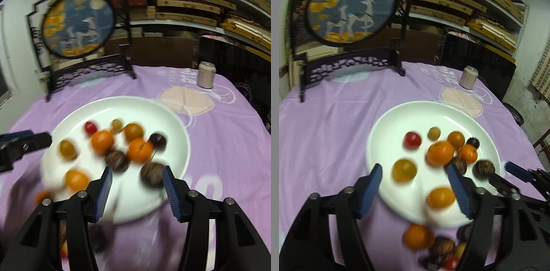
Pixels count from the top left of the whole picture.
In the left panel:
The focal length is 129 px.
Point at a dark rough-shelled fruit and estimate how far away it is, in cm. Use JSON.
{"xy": [152, 174], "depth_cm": 15.5}
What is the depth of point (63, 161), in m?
0.205
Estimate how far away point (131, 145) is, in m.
0.191
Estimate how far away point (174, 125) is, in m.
0.226
